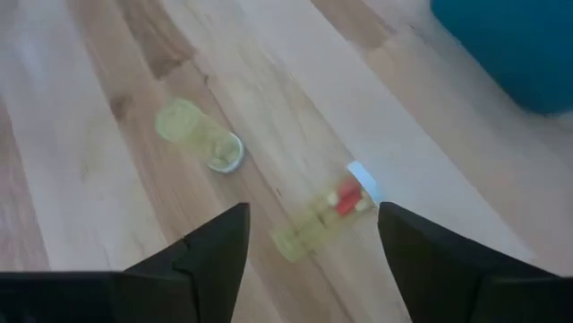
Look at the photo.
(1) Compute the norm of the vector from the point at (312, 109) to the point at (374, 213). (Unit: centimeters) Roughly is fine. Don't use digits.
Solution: eight centimetres
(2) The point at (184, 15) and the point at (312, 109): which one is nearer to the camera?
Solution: the point at (312, 109)
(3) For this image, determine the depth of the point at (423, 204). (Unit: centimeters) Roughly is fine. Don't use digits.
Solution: sixteen centimetres
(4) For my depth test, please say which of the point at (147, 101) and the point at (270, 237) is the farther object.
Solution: the point at (147, 101)
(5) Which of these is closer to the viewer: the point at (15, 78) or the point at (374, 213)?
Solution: the point at (374, 213)
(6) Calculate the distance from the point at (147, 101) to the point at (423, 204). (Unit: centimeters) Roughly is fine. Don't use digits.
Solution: twenty-one centimetres
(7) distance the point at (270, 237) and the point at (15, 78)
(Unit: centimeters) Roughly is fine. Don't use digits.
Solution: twenty-eight centimetres
